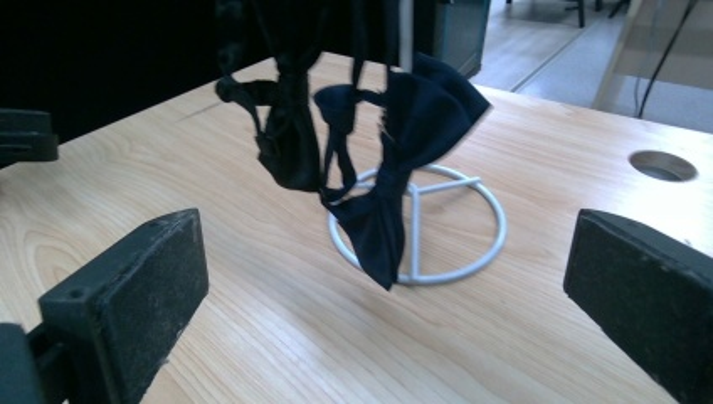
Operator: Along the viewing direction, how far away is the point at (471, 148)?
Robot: 36.4 centimetres
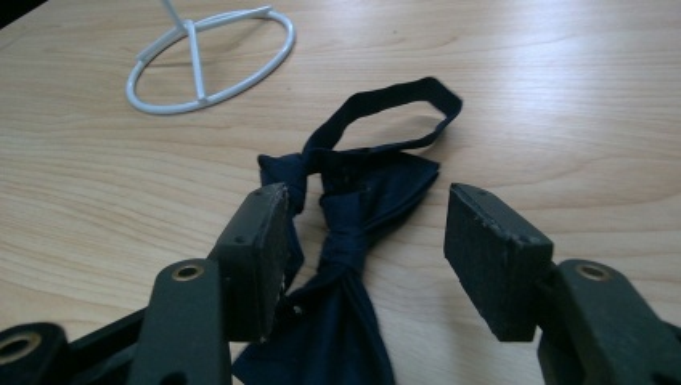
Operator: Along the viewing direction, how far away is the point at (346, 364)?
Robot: 9.6 centimetres
